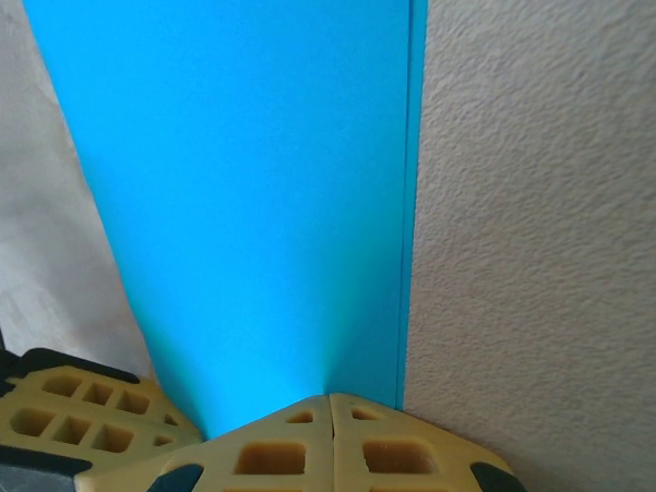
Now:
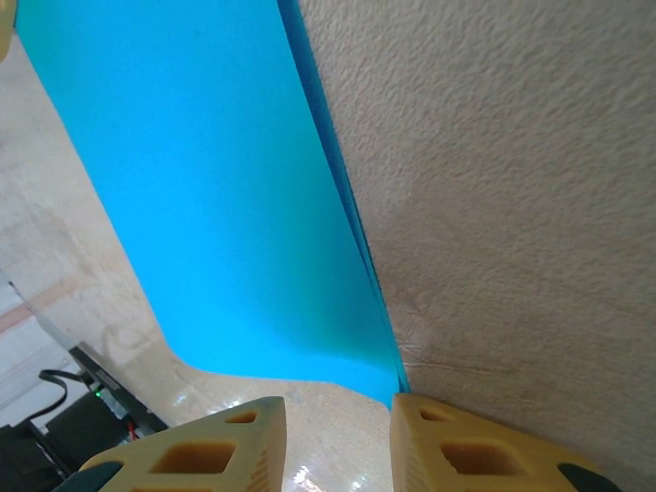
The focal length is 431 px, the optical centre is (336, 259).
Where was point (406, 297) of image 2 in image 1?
moved
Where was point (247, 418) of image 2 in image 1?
on the gripper
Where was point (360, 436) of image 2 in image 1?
out of view
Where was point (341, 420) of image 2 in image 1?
out of view
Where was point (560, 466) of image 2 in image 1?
on the gripper
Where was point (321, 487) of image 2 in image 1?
out of view
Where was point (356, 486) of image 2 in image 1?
out of view
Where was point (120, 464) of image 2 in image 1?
on the gripper
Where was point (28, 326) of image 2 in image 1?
out of view
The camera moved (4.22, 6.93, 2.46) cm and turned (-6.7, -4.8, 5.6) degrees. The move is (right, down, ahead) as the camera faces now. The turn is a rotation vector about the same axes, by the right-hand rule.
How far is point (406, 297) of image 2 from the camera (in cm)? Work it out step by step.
Same point in image 1: it moved, so can't triangulate
Depth by eye ≈ 7.5 cm
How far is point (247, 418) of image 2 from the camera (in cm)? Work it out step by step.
Same point in image 1: it moves with the camera, so can't triangulate
Depth by eye ≈ 8.1 cm
